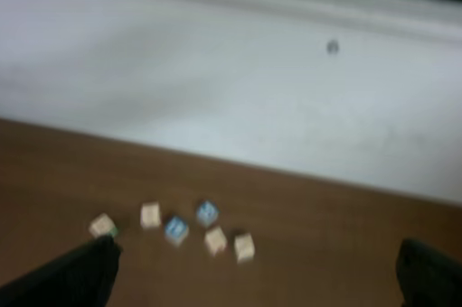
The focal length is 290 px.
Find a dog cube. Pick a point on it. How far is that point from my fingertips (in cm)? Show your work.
Where the fingertips would meet: at (255, 251), depth: about 9.5 cm
Dog cube: at (215, 239), depth: about 52.8 cm
Forward = object depth - fingertip depth = 52.8 - 9.5 = 43.3 cm
Right of the fingertips: about -7.2 cm
Down from the fingertips: about 13.9 cm
Straight-line distance = sqrt(forward^2 + right^2 + down^2) = sqrt(43.3^2 + (-7.2)^2 + 13.9^2) = 46.0 cm
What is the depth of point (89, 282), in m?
0.080
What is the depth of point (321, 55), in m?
0.411
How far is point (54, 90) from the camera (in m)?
0.566
